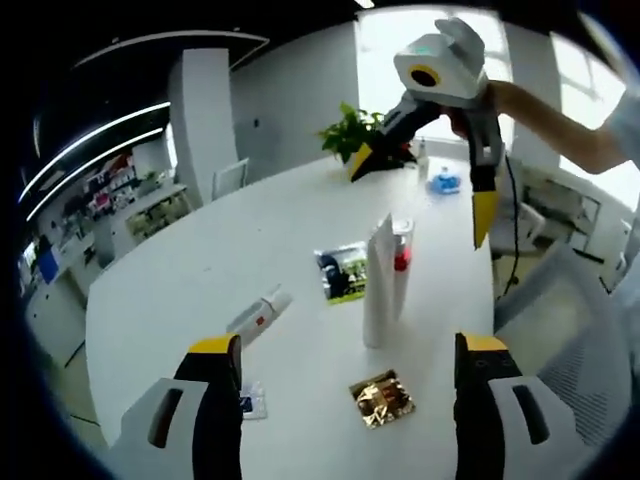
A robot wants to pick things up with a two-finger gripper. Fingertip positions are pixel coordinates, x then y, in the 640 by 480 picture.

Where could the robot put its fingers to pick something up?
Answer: [[363, 246], [414, 244]]

